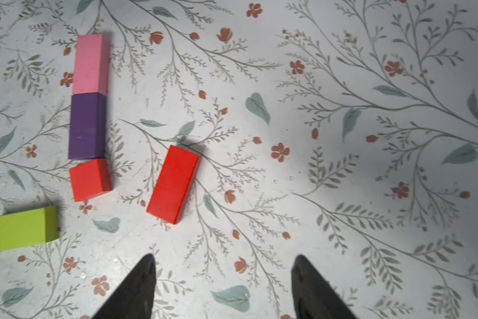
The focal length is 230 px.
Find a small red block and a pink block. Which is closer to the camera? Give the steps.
Small red block: pixel (182, 161), depth ≈ 20.7 cm
Pink block: pixel (93, 46), depth ≈ 23.5 cm
Comparison: 20.7 < 23.5
Answer: small red block
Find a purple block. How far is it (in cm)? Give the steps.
Pixel: (89, 104)
Endpoints: (86, 159), (88, 93)
Size in the image = √((88 - 86)² + (159 - 93)²) = 66 px
Physical size ≈ 6.1 cm
Depth = focal length · physical size / size in the image = 230 · 6.1 / 66 = 21.3 cm
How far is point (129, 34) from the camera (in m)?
0.251
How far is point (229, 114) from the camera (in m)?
0.226
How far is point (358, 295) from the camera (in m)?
0.190
